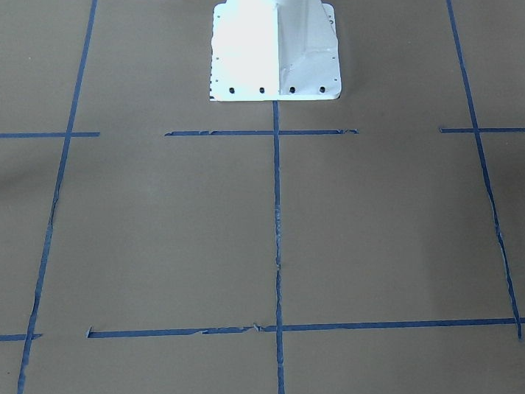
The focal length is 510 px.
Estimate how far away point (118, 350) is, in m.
0.811
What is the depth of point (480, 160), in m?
0.997
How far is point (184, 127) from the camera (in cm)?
99.3
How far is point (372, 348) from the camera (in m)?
0.825
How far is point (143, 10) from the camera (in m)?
1.116
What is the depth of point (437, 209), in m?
0.944
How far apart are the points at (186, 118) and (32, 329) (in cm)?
47.8
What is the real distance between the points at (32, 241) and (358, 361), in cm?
59.5
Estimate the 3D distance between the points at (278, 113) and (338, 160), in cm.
16.1
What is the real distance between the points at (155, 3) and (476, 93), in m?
0.722
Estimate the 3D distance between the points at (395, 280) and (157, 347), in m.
0.407
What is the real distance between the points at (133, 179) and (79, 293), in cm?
23.2
